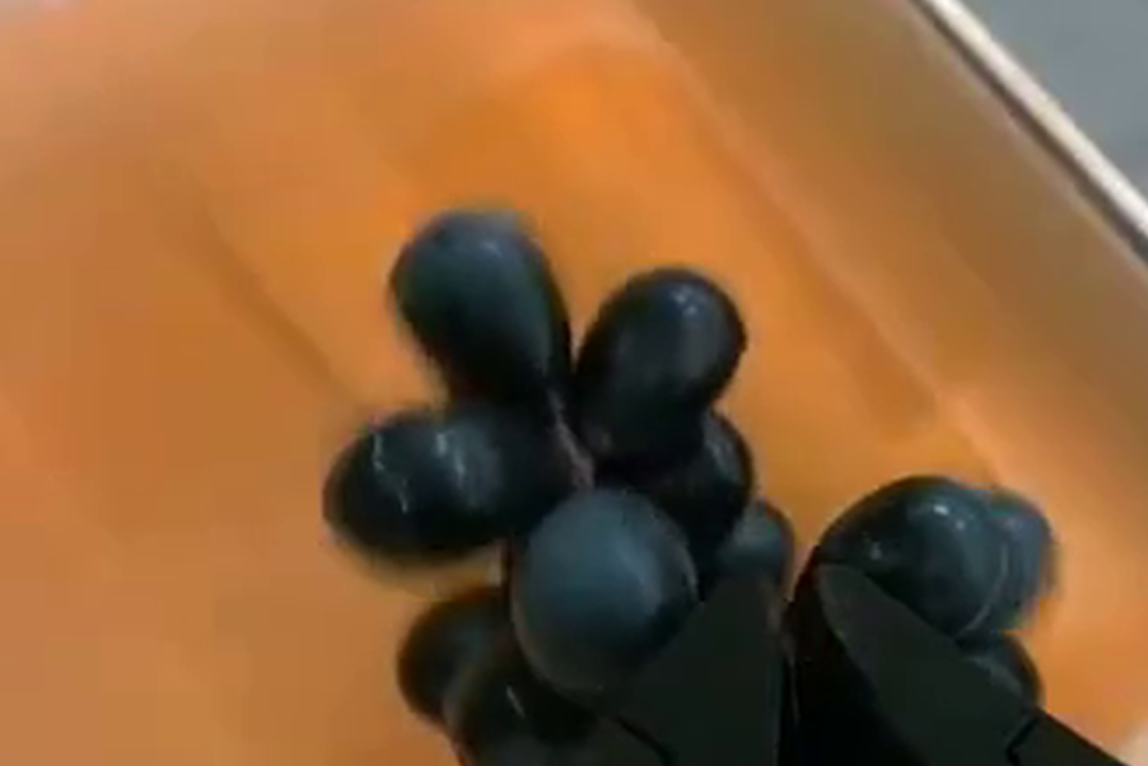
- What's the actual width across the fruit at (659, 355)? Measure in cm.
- 1.6 centimetres
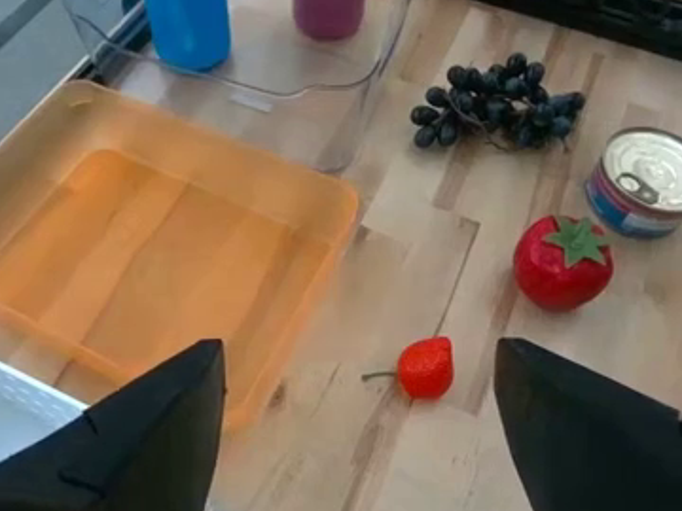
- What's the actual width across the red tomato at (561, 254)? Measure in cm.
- 6.3 centimetres
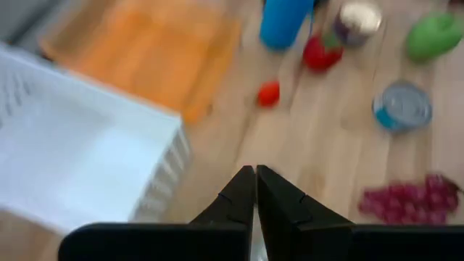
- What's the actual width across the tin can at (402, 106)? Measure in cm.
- 9.3 centimetres
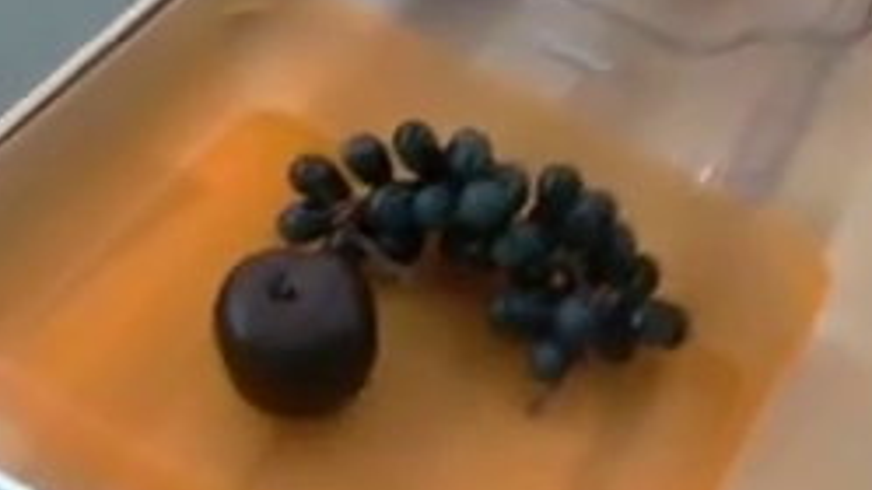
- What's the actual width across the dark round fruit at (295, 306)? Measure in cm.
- 5.1 centimetres
